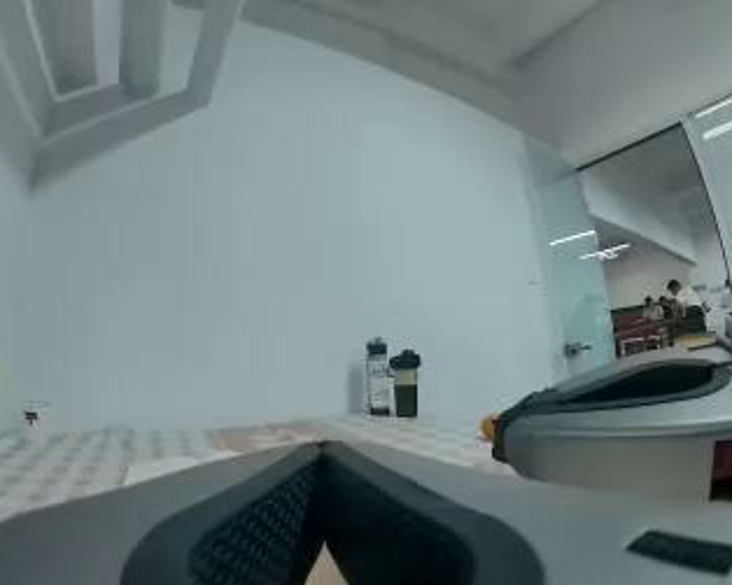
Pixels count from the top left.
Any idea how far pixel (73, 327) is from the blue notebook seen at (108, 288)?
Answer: not visible
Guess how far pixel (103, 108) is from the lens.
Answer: 89.6 cm
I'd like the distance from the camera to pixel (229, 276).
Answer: 105.9 cm
